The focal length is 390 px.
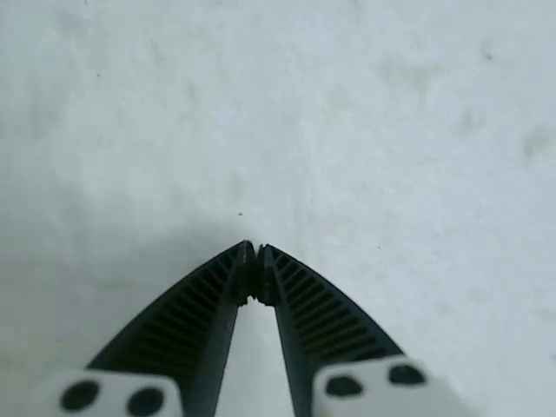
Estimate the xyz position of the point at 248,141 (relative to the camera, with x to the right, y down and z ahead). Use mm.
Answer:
(-8, -21, 132)

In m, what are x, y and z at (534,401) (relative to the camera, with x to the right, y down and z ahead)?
(0.100, 0.076, 0.150)

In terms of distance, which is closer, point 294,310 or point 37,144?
point 294,310

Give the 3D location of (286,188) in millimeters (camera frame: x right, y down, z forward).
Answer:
(5, -5, 135)

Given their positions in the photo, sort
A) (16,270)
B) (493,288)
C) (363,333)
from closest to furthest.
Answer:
(363,333) → (16,270) → (493,288)

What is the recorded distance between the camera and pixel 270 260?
0.381ft

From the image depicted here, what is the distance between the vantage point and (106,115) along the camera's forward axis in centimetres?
12.5

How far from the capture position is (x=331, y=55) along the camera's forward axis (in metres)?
0.138

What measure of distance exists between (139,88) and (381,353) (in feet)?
0.341

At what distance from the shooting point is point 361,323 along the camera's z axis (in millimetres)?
91

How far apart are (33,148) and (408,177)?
0.124 meters

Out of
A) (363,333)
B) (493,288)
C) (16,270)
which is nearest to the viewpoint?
(363,333)

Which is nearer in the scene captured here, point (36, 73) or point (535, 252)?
point (36, 73)

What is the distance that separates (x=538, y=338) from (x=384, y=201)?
0.081m

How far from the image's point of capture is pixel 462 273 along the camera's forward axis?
0.477 feet

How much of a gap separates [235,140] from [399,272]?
74 mm

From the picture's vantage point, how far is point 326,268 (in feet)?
0.448

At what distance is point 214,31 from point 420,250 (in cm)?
10.4

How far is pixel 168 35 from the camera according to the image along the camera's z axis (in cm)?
12.9

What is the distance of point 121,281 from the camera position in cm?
12.5

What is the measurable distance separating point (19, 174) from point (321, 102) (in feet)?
0.324

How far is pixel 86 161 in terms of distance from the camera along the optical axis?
12.3 centimetres

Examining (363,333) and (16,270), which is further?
(16,270)
